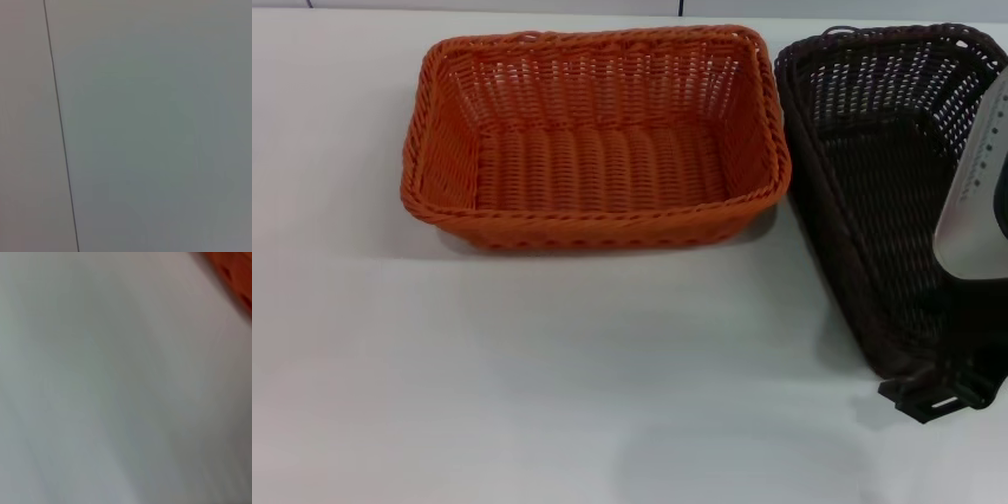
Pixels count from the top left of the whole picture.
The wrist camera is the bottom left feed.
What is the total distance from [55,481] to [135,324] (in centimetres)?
10.8

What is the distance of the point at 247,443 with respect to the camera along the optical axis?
318 millimetres

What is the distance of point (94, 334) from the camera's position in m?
0.320

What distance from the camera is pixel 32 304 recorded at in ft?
1.045

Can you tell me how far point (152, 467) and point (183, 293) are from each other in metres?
0.115

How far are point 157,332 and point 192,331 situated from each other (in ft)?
0.074

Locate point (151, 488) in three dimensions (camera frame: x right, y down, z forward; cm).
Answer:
(1.4, 6.1, 29.7)

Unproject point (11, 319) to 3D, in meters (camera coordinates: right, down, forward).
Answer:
(-0.069, -0.035, 0.312)

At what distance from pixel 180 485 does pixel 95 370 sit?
82mm

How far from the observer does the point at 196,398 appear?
1.052 feet

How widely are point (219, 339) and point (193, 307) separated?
2.6 centimetres

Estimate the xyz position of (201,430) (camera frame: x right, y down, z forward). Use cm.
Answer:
(4.4, 3.1, 31.5)

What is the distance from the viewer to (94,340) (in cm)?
31.9

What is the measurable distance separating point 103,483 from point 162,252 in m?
0.156

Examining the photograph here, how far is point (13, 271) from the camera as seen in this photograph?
0.323 meters

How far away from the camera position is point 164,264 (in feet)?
1.138

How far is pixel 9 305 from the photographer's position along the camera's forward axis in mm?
315

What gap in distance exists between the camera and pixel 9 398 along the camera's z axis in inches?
11.68
